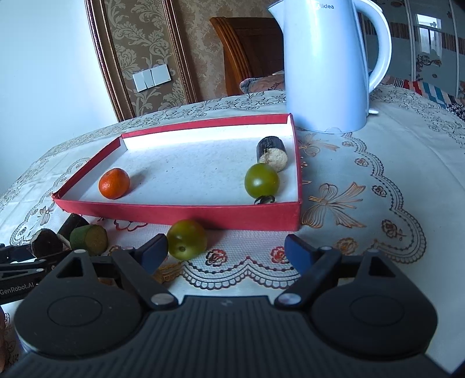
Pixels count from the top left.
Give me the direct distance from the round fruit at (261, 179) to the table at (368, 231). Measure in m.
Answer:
0.105
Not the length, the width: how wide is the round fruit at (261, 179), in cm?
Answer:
3.2
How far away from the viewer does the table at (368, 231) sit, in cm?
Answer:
14.9
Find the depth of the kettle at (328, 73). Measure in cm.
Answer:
26.1
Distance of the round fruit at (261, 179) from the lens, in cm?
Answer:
19.2
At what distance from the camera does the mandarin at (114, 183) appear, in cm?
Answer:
24.7
